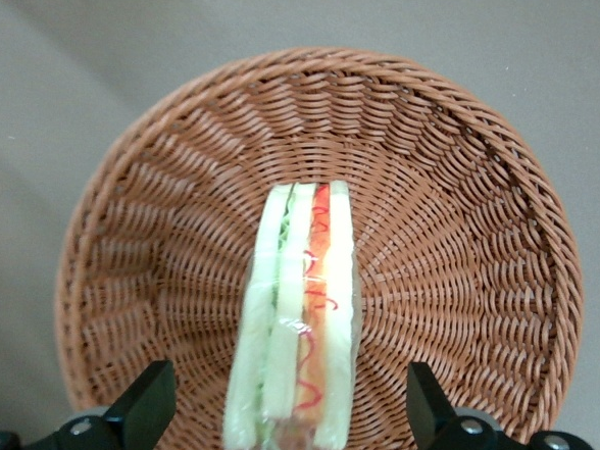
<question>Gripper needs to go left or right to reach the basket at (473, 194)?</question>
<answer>right</answer>
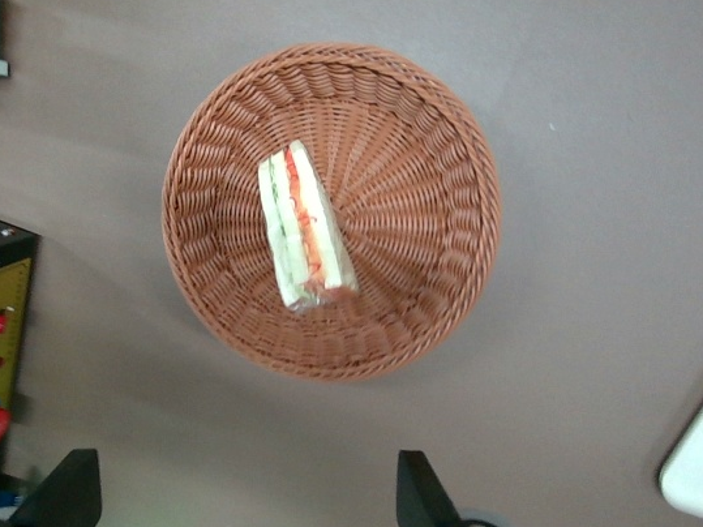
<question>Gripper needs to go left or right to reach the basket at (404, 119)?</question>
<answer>right</answer>
